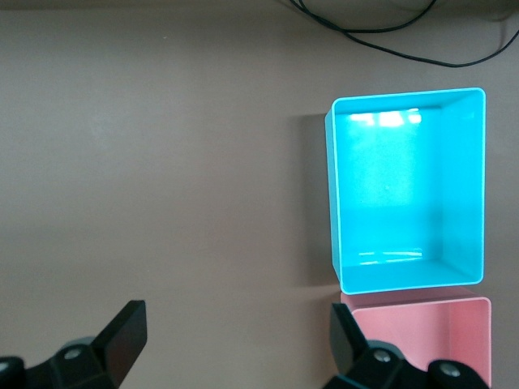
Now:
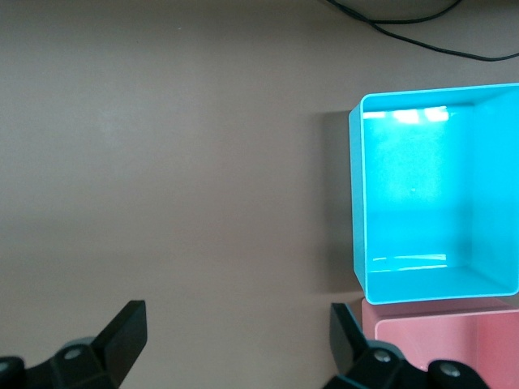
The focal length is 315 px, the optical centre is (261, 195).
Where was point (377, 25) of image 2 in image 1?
[350, 34]
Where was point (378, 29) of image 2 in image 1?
[351, 38]
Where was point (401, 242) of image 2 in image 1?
[376, 237]
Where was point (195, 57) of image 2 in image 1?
[179, 65]
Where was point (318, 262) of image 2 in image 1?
[298, 257]
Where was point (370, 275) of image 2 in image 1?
[345, 268]
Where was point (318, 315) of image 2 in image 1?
[299, 308]
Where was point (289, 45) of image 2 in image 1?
[268, 53]
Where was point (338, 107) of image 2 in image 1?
[315, 110]
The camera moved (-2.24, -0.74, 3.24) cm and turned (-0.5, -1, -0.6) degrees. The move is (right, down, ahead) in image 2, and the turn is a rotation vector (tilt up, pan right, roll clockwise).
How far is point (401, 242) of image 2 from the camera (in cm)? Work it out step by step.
Same point in image 1: (376, 237)
Lens distortion: small
Corrected for the turn = (376, 237) rotated by (0.5, 1, 0.6) degrees = (382, 236)
Shift in x = 382 - 401 = -19 px
Pixels from centre = 382 - 261 = 121 px
Depth = (focal length × move right - pixels from centre × move ahead) / shift = (315 × (-2.24) - 121 × 3.24) / (-19) = (-705.6 - 392.04) / (-19) = -1097.64 / (-19) = 57.8 cm
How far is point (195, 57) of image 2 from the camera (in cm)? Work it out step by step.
Same point in image 1: (179, 65)
Lens distortion: small
Corrected for the turn = (179, 65) rotated by (0.5, 1, 0.6) degrees = (186, 62)
Shift in x = 186 - 195 = -9 px, too small to triangulate
Depth by eye ≈ 53.0 cm
